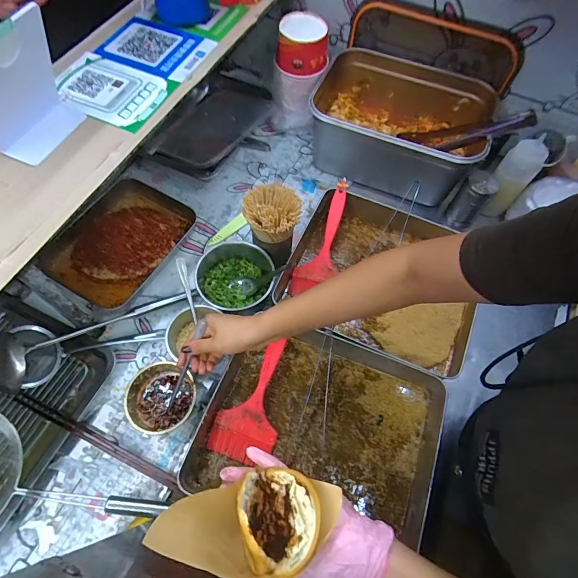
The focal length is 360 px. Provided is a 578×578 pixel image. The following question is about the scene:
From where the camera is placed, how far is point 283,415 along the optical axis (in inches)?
22.93

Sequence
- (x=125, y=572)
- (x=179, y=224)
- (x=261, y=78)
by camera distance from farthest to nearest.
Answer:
(x=261, y=78) > (x=179, y=224) > (x=125, y=572)

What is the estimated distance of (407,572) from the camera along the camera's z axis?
0.348 m

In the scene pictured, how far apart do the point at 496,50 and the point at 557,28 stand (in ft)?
0.309

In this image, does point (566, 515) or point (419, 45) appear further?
point (419, 45)

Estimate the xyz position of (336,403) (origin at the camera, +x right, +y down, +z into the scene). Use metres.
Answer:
(0.079, 0.189, 0.598)

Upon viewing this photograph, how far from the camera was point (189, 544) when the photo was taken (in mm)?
345

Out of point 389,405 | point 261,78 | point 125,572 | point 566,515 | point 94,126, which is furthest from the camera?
point 261,78

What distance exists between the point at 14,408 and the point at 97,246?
0.954 feet

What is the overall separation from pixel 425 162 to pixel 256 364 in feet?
1.627

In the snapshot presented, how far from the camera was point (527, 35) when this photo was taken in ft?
2.155

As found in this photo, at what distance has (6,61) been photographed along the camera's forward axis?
15.77 inches

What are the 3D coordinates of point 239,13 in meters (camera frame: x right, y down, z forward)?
(-0.089, -0.497, 0.652)

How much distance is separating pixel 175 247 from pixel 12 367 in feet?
1.065

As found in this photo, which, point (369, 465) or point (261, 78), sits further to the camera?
point (261, 78)

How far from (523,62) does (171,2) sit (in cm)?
66.4

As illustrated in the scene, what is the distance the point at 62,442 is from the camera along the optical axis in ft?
1.846

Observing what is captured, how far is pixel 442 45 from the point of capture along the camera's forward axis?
2.466 ft

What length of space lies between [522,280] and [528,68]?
1.862 feet

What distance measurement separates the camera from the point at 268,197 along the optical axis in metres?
0.603

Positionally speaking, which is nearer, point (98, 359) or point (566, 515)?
point (566, 515)

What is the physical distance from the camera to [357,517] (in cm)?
36.6

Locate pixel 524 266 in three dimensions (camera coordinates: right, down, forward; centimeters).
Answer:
(24.8, -2.4, 38.2)
